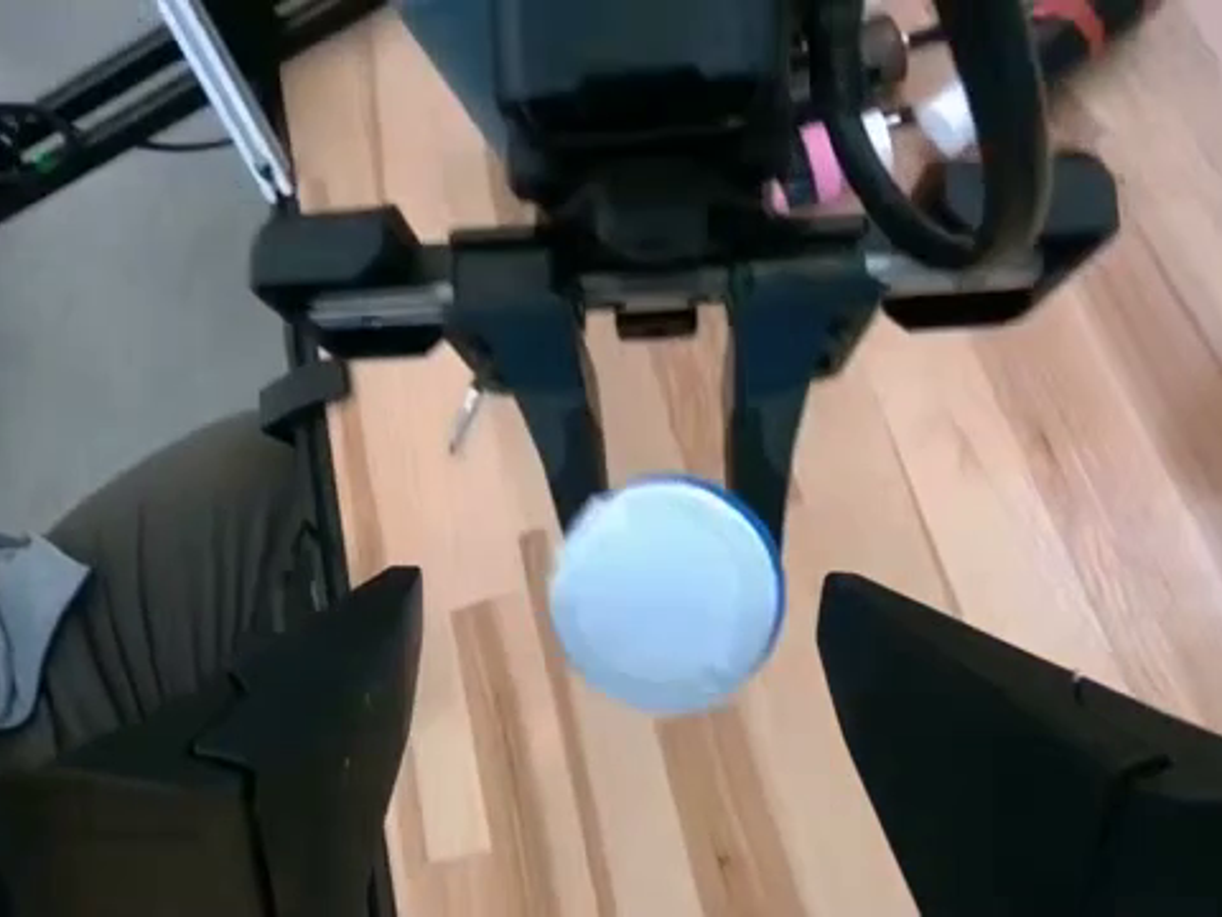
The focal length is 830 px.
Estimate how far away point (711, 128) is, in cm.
15.7
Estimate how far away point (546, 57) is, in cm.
13.2
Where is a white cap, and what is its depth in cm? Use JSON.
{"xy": [665, 584], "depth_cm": 10.0}
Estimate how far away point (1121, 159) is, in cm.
35.1
